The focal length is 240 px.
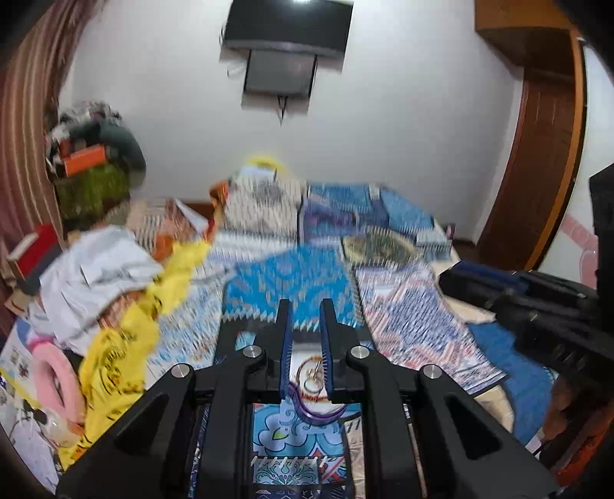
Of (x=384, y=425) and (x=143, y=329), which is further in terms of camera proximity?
(x=143, y=329)

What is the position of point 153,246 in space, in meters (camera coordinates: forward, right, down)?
(0.757, -0.585, -0.004)

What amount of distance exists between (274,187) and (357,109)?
1.030 m

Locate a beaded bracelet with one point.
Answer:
[307,395]

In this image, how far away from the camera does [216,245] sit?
0.583 m

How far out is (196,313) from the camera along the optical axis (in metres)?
0.313

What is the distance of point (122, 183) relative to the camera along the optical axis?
1197mm

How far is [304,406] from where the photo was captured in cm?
20.5

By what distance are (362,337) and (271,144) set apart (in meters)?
1.366

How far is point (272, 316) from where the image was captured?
0.326 m

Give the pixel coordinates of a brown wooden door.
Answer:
(537, 154)

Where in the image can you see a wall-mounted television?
(286, 38)

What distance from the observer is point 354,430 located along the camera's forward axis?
195mm

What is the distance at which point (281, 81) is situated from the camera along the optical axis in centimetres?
111.4

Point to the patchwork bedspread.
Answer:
(292,280)

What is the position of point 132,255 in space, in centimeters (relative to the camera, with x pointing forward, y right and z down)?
(62.3, -58.2, 2.5)

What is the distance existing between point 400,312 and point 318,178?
134.8 cm

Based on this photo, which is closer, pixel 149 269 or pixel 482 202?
pixel 149 269

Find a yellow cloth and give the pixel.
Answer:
[127, 346]

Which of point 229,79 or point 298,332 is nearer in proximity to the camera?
point 298,332

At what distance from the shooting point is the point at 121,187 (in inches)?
47.25

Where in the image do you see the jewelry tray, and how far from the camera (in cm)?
(317,412), 20.1 cm

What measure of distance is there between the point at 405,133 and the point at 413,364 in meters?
1.607
